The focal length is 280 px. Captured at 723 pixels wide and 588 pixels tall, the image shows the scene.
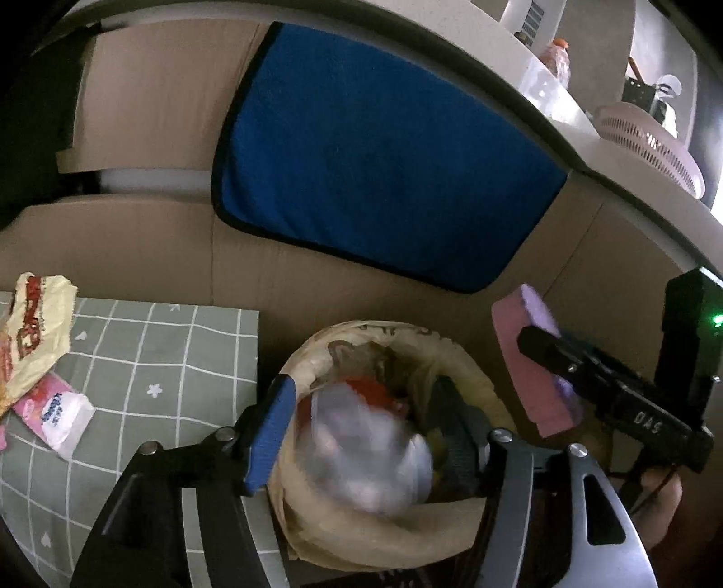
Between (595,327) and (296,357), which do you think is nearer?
(296,357)

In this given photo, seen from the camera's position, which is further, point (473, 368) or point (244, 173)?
point (473, 368)

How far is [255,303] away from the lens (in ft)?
0.903

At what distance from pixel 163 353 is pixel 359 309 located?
0.712ft

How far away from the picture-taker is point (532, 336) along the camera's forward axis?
0.440 ft

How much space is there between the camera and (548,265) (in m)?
0.326

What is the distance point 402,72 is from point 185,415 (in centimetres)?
31.0

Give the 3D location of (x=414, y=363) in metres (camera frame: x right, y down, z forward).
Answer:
(0.054, 0.060, 0.276)

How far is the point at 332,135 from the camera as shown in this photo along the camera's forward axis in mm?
181

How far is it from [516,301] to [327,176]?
16.7 centimetres

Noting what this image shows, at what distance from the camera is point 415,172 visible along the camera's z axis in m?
0.223

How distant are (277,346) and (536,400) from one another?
28.0cm

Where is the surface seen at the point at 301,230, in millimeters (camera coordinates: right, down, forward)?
(-52, -64, 231)

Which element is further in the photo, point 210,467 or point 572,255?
point 572,255

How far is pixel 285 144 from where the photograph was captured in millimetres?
175

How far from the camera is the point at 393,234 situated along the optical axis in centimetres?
26.3

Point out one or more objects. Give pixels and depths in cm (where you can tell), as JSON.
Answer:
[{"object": "red can", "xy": [372, 392]}, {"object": "pale yellow bag", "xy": [356, 529], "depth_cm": 12.8}, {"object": "blue cloth", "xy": [371, 180], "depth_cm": 21.8}, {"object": "green checked table", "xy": [135, 361], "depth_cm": 17.5}, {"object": "pink tissue pack", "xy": [54, 411]}, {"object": "snack bag", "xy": [36, 325]}]

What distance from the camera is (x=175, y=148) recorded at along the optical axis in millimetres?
152
